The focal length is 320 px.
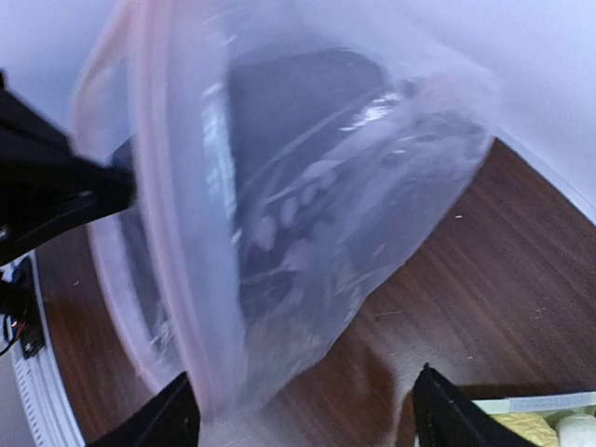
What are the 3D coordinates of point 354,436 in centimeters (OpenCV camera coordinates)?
(4.9, 20.5, 25.1)

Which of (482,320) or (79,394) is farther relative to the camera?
(79,394)

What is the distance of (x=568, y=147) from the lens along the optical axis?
0.288 meters

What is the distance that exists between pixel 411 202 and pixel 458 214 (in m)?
0.057

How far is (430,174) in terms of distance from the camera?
1.172 feet

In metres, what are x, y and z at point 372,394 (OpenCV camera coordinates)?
(0.067, 0.166, 0.267)

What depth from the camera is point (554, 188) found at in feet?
1.025

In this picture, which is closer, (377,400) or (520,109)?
(377,400)

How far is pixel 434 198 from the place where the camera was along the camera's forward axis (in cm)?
34.4

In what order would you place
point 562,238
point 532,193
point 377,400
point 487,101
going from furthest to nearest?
1. point 487,101
2. point 532,193
3. point 562,238
4. point 377,400

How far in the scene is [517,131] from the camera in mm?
349

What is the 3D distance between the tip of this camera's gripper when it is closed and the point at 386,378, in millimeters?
218

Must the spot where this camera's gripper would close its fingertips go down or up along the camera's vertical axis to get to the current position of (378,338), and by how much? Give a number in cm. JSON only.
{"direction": "down", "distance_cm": 6.0}

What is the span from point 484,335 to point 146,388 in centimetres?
38.0

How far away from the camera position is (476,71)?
1.139ft

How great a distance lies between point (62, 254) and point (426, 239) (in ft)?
1.827

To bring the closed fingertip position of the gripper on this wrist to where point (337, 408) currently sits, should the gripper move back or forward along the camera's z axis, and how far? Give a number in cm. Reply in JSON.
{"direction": "forward", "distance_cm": 17.5}

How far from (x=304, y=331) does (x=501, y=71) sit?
39.0 cm

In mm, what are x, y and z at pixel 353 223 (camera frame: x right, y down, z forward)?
(55, 2, 342)

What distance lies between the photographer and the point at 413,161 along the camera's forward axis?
0.365m

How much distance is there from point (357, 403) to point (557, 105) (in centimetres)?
39.8

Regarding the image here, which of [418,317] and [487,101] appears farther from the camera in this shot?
[487,101]

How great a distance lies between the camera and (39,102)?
387 mm

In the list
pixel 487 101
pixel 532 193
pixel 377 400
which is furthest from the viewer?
pixel 487 101

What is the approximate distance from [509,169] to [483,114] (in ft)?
0.319

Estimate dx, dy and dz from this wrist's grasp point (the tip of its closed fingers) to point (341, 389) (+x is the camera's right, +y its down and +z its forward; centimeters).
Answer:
(3.6, 10.8, 18.3)

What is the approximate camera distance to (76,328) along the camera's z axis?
364mm
